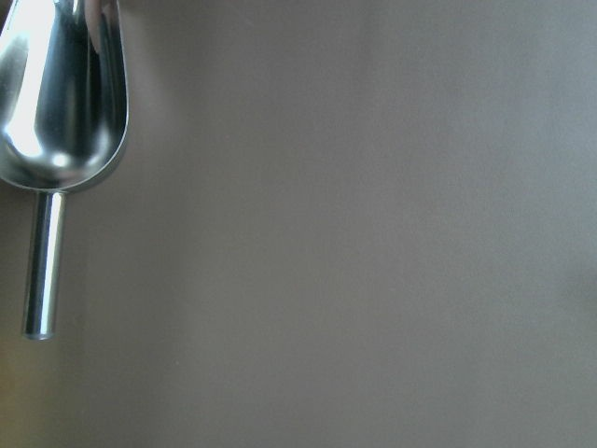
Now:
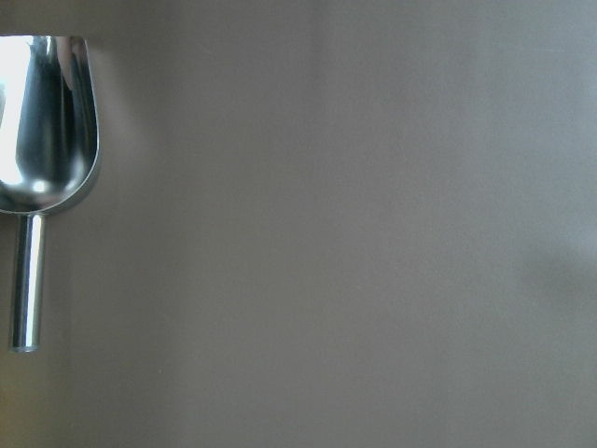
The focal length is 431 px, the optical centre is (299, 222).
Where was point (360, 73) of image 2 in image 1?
[413, 59]
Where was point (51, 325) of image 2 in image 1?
[65, 308]
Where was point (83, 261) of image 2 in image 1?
[102, 243]
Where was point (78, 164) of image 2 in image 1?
[103, 138]
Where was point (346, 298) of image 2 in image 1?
[378, 300]
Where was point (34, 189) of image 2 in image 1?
[54, 162]
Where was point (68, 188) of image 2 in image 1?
[91, 163]
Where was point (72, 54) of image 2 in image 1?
[101, 15]
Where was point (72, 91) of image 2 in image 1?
[99, 56]
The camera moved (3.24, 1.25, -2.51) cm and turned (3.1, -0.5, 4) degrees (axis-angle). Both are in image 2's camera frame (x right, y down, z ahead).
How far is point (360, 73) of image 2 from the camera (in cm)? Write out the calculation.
Match in image 1: (413, 59)
Lens distortion: small
With the camera's turn undone = (413, 59) rotated by (-3.1, 0.5, -4) degrees = (404, 77)
Parallax in x = 404 - 360 = 44 px
Pixels from centre = 404 - 299 = 105 px
Depth = (focal length × move right - pixels from centre × move ahead) / parallax = (431 × 3.24 - 105 × (-2.51)) / 44 = (1396.44 - (-263.55)) / 44 = 1659.99 / 44 = 37.7 cm
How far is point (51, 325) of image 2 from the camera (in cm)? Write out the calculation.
Match in image 1: (65, 308)
Lens distortion: small
With the camera's turn undone = (65, 308) rotated by (-3.1, 0.5, -4) degrees = (74, 348)
Parallax in x = 74 - 51 = 23 px
Pixels from centre = 74 - 299 = -225 px
Depth = (focal length × move right - pixels from centre × move ahead) / parallax = (431 × 3.24 - (-225) × (-2.51)) / 23 = (1396.44 - 564.75) / 23 = 831.69 / 23 = 36.2 cm
